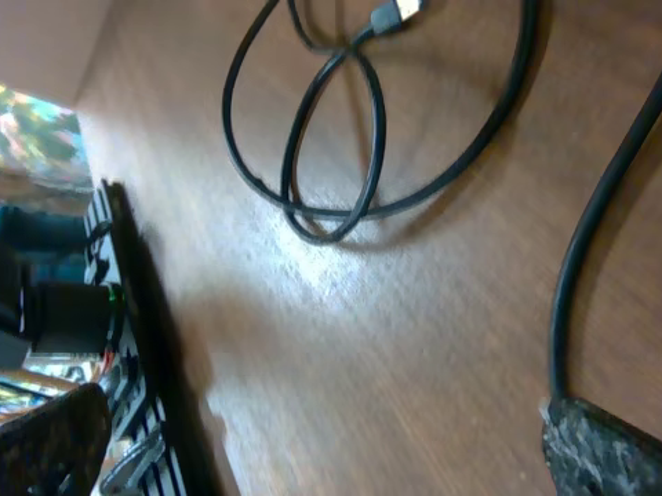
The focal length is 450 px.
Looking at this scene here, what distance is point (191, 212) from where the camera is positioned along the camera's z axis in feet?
1.249

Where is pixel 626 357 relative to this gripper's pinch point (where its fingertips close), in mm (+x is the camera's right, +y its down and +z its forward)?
(96, 1, 49)

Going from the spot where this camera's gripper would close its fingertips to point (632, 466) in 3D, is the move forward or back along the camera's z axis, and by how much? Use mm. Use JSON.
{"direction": "back", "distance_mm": 26}

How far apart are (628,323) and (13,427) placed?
166 millimetres

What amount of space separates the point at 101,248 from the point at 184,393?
0.618ft

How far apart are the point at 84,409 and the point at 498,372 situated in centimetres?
14.3

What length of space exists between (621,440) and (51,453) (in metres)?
0.095

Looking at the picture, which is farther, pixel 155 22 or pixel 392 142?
pixel 155 22

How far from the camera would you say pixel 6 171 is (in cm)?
223.7

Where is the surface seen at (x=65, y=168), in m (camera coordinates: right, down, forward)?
(-1.420, -0.424, 2.378)

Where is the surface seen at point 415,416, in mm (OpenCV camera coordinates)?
(37, 74, 195)

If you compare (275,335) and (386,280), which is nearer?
(386,280)

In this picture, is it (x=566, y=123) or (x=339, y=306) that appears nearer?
(x=566, y=123)

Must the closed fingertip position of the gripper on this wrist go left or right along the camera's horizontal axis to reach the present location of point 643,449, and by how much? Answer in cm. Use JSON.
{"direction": "right", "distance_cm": 4.8}

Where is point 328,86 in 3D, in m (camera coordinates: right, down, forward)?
(-0.001, -0.101, 0.277)

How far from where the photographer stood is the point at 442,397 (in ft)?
0.616

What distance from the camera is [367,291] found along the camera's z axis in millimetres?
227

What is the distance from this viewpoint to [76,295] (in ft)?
1.162

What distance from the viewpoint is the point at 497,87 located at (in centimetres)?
19.5

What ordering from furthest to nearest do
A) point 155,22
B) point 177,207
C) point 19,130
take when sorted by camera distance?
point 19,130 → point 155,22 → point 177,207

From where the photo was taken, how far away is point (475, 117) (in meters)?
0.200

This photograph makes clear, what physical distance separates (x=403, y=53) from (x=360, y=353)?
159 mm

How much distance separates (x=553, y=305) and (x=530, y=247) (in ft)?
0.079

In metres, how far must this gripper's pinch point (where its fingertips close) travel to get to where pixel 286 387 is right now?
0.172

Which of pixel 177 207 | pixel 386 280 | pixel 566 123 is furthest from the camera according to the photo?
pixel 177 207

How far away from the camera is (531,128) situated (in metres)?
0.180

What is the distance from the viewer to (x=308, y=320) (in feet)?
0.834
